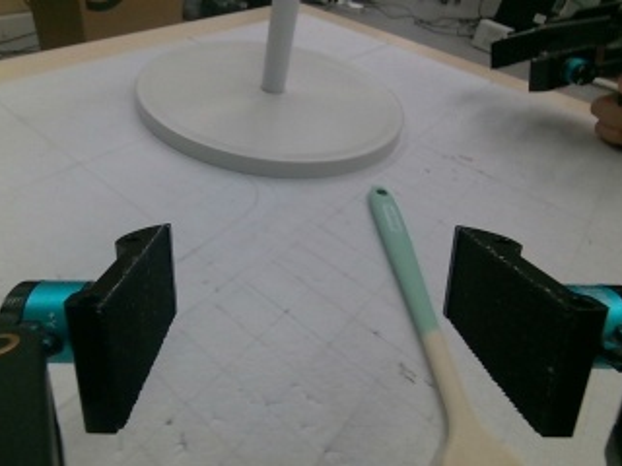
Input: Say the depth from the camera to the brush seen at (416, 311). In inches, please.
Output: Around 7.9 in
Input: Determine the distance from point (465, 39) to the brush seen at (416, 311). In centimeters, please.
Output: Around 330.6 cm
